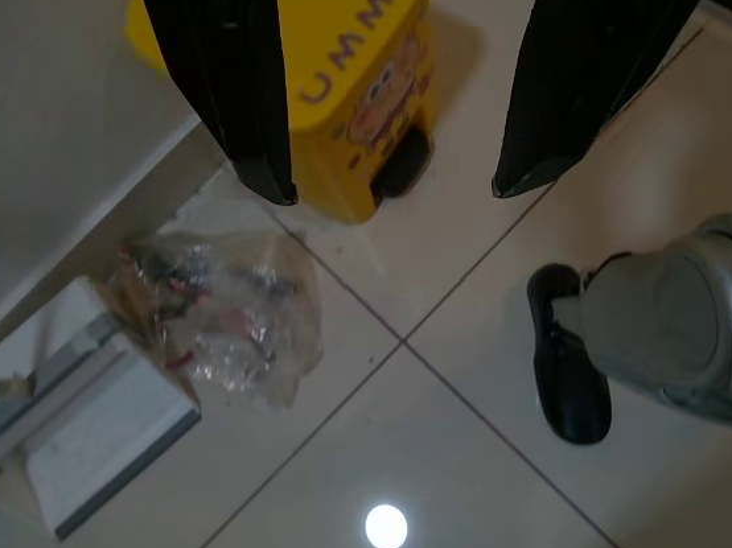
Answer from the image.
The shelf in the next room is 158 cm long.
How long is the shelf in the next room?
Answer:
The shelf in the next room is 158 cm long.
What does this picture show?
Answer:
It shows a gripper's view down onto a tiled floor with a yellow bin, a clear plastic bag, a white and grey boxy object and some grey and black equipment.
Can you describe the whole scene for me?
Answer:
Two dark gripper fingers reach in from the top over a pale tiled floor, with a yellow bin decorated with a cartoon face between and behind them. A clear, crinkled plastic bag with mixed contents lies on the left beside a white and grey boxy object. On the right is a rounded grey piece next to a black, shoe-shaped part, and a bright spot of light shows near the bottom.
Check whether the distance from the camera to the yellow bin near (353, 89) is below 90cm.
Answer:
yes
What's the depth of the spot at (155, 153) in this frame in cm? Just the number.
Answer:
65.8
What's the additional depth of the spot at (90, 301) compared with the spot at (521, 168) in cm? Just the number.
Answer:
56.0
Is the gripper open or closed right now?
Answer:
The gripper is open.
